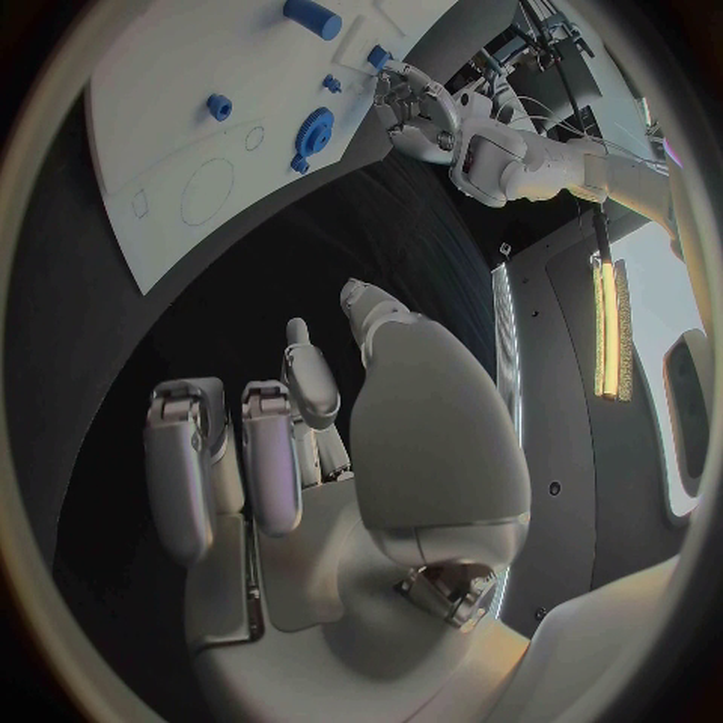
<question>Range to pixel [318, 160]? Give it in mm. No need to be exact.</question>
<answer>285</answer>
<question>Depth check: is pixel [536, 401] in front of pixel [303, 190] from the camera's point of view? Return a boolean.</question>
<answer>False</answer>
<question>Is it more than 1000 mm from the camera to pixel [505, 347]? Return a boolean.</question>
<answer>True</answer>
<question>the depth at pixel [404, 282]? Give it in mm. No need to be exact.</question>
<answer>999</answer>
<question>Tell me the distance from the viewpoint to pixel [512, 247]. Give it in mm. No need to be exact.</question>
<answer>2251</answer>
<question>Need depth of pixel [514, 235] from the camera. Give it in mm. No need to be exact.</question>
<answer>2162</answer>
